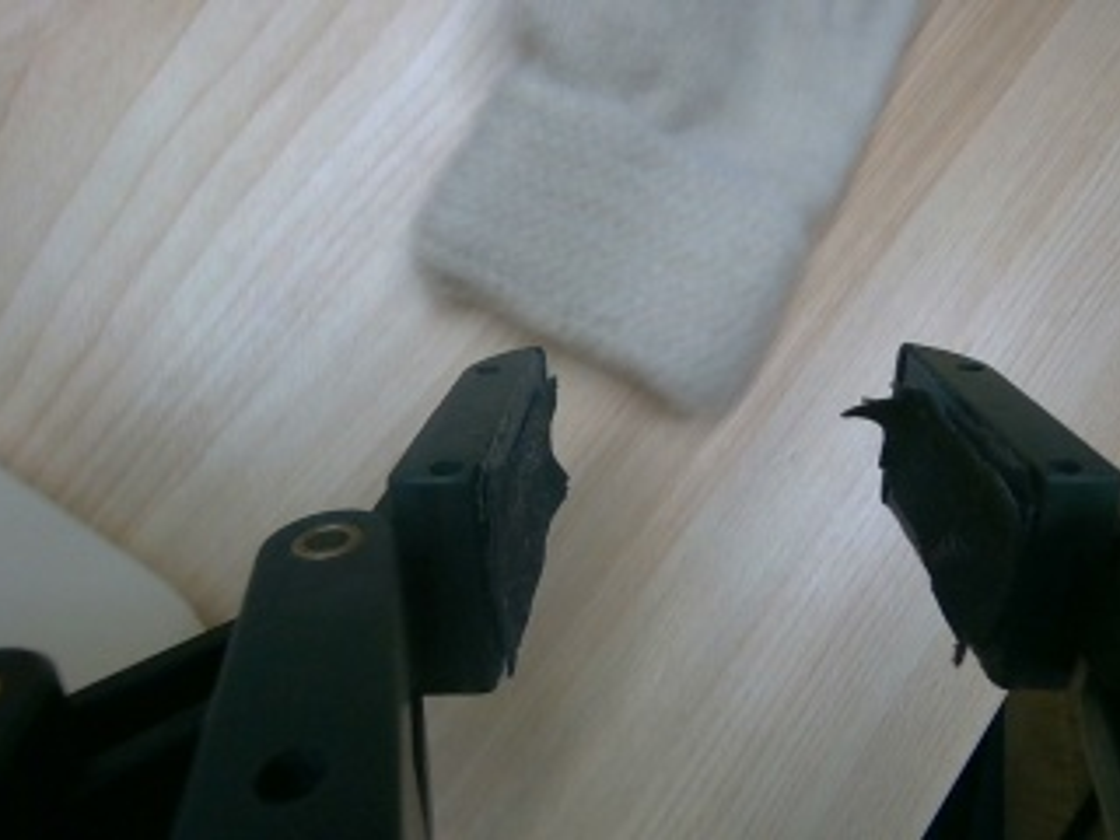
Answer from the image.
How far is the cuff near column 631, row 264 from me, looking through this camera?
Depth: 16.1 centimetres.
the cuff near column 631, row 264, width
About 5.2 centimetres across.
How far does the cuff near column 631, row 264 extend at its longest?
Looks like 8.2 centimetres.
